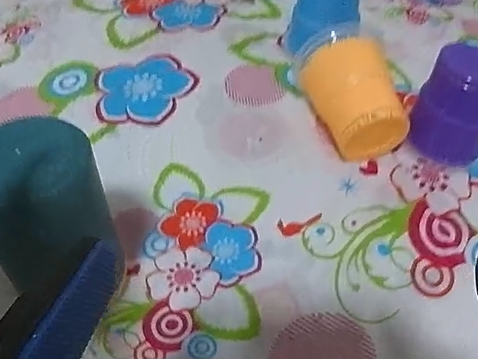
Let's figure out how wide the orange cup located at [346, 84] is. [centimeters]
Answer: 6.1
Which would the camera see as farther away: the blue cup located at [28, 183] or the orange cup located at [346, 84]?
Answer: orange cup
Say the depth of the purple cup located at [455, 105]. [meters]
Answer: 0.317
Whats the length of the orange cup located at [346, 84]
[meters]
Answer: 0.097
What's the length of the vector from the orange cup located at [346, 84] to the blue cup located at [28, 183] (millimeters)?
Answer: 221
